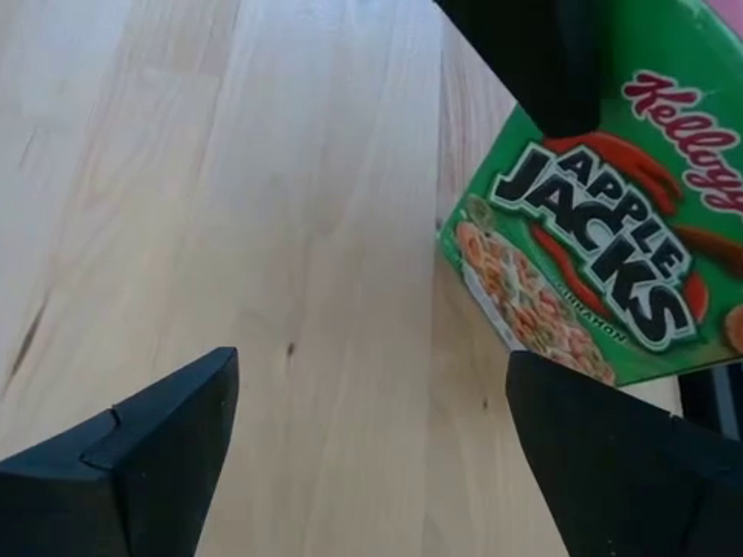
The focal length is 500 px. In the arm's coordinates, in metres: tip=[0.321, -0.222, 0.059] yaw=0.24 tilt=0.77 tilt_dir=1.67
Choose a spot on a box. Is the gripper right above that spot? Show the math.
Box: pixel (627, 231)
Where the gripper would land: (331, 415)
Gap right in the image: about 0.053 m
Gap up in the image: about 0.026 m
Image right, in the arm's axes = (cos(yaw), sin(yaw)) = (cos(0.24), sin(0.24)) = (0.971, 0.238)
Image up, in the arm's axes = (-sin(yaw), cos(yaw)) = (-0.238, 0.971)
Move = gap right * image right + gap up * image up = 0.053 * (0.971, 0.238) + 0.026 * (-0.238, 0.971) = (0.045, 0.038) m
New position = tip + move = (0.321, -0.222) + (0.045, 0.038) = (0.366, -0.184) m
Distance to move = sqrt(0.045^2 + 0.038^2) = 0.059 m
Lined up (within 0.02 m)? 0.059 >= 0.02, so no
